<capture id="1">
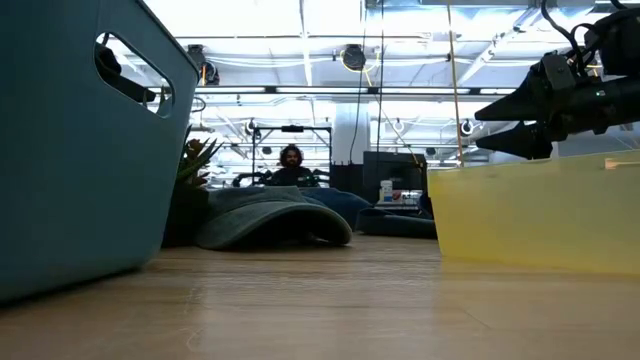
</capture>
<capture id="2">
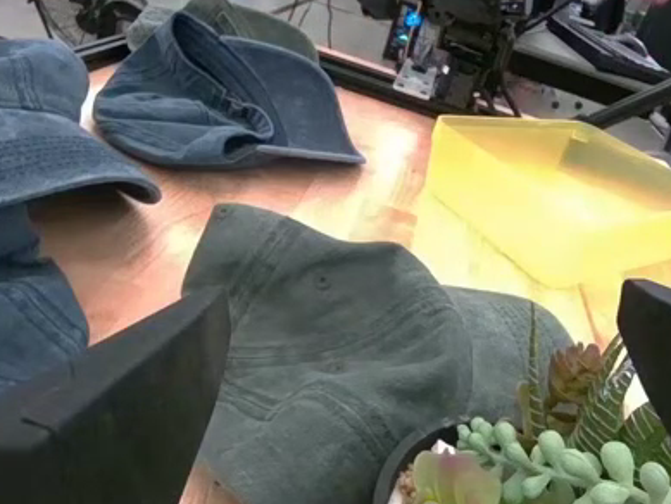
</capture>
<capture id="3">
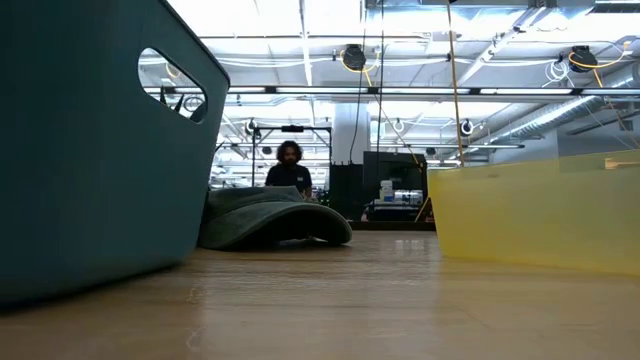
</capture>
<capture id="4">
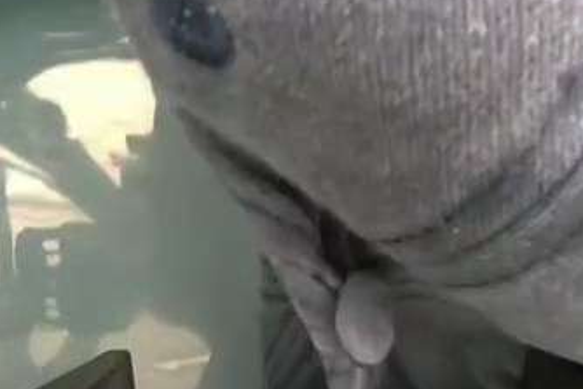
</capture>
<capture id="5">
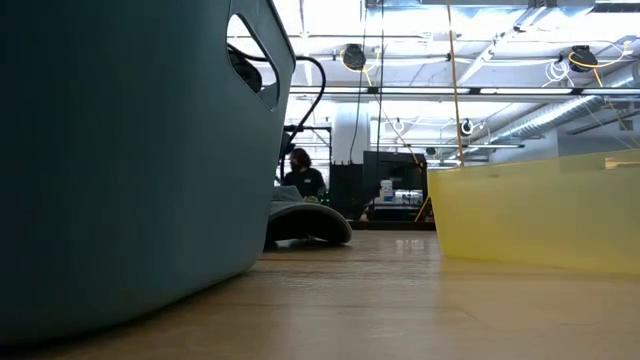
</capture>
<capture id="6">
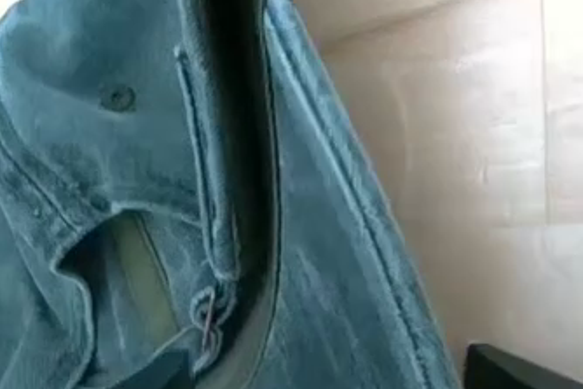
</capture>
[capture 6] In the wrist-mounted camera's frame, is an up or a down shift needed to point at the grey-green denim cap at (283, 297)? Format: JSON {"estimate": "up"}
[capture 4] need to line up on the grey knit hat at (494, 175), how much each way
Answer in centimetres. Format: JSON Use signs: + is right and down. {"right_cm": 1.1, "down_cm": -4.5}
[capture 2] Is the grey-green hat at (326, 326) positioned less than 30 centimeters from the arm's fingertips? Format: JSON {"estimate": true}
